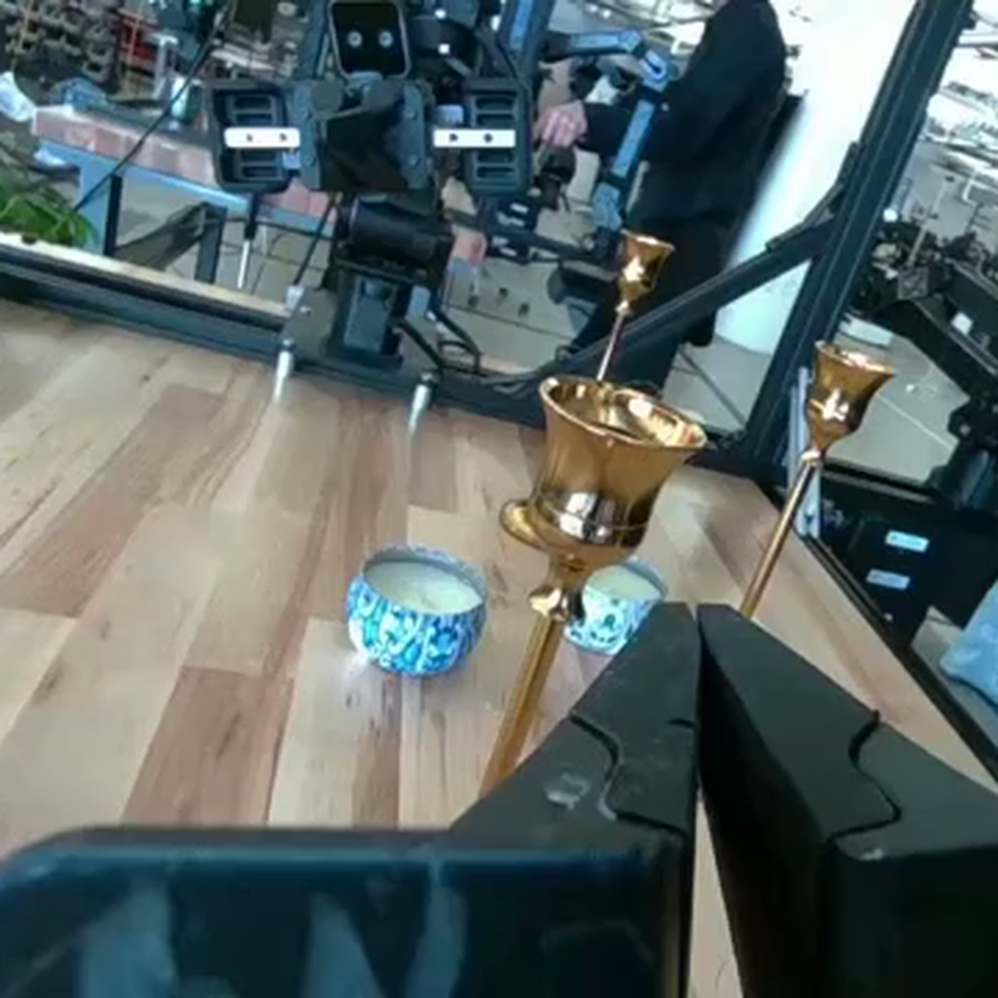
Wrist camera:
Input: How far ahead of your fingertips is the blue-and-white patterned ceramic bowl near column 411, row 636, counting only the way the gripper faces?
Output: ~25 cm
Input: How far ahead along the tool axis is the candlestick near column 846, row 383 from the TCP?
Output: ~23 cm
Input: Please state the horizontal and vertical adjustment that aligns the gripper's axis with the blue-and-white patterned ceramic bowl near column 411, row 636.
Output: left by 10 cm, down by 13 cm
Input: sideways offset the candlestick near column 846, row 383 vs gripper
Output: right by 8 cm
